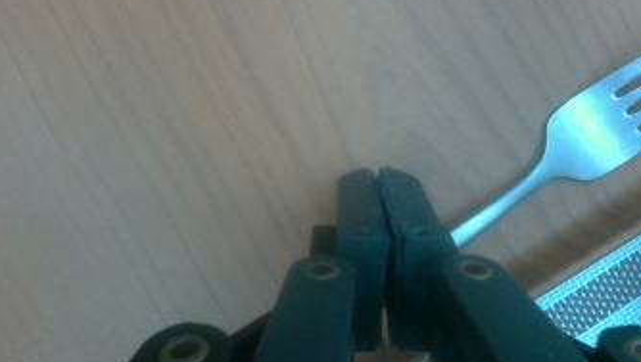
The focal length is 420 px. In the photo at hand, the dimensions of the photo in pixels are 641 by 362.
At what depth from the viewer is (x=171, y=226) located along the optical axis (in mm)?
122

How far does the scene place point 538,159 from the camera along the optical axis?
0.402 ft

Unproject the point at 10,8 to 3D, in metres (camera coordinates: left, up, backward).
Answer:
(0.088, 0.049, -0.120)

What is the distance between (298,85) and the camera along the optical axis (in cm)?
12.2

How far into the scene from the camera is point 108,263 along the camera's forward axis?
0.400 feet

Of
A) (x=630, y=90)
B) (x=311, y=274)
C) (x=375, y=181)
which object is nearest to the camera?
(x=311, y=274)

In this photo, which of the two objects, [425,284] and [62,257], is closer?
[425,284]

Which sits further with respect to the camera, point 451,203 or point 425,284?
point 451,203

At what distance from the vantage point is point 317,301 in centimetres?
6.2

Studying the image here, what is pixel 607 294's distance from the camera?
0.12m

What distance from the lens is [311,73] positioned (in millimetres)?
122

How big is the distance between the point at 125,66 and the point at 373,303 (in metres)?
0.10

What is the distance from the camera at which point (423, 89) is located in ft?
0.40

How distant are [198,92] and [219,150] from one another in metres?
0.02

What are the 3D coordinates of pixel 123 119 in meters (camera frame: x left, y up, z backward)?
(0.056, 0.018, -0.121)

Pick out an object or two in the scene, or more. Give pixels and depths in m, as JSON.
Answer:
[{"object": "steel fork", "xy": [593, 123], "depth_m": 0.121}]

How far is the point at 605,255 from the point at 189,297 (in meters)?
0.12

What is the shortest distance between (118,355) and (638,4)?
18.8cm
